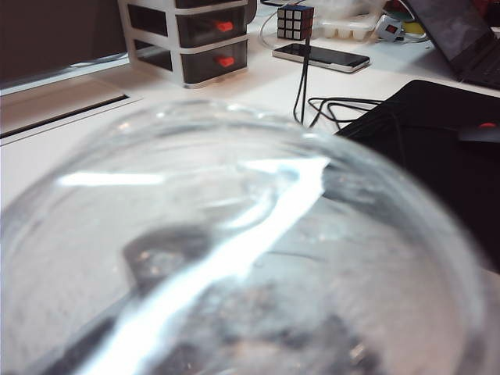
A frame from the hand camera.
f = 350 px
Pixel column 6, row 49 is 0.06 m above the table.
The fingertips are 0.10 m off the table.
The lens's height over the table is 0.19 m.
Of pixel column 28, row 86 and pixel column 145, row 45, pixel column 28, row 86 is lower.
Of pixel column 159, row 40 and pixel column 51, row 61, pixel column 159, row 40 is higher.
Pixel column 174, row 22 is 0.09 m above the table.
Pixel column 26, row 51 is 0.05 m above the table.
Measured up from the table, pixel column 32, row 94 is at 0.00 m.
